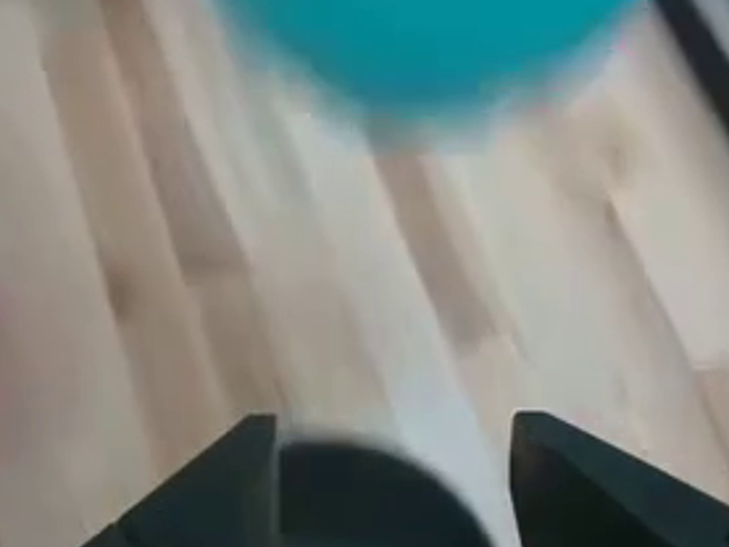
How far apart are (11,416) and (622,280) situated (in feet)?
1.182

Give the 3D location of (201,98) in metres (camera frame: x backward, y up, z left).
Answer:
(-0.537, 0.110, 0.104)

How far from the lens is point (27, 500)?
0.434 meters

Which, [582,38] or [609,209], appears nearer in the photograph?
[582,38]

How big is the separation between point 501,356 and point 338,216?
0.127 metres

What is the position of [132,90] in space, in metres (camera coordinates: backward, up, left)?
(-0.533, 0.115, 0.146)

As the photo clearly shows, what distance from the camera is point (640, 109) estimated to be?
57.1 cm

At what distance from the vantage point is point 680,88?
58.1 cm

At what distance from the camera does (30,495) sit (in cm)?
43.5

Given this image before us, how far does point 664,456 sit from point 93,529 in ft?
1.032

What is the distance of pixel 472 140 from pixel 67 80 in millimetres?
259

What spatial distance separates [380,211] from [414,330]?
0.077m

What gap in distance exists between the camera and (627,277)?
52.4 centimetres

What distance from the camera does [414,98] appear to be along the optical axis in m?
0.238

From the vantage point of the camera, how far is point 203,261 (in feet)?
1.626

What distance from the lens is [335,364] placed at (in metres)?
0.482

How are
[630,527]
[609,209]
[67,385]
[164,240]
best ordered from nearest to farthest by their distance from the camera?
[630,527] < [67,385] < [164,240] < [609,209]

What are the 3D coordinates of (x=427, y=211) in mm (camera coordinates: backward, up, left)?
(-525, 37, -37)

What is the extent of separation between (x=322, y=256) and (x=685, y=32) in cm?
29.7

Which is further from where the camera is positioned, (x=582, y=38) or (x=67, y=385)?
(x=67, y=385)

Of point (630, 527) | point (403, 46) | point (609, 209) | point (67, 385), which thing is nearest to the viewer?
point (630, 527)

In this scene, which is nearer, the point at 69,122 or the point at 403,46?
the point at 403,46

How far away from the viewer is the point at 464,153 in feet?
1.784
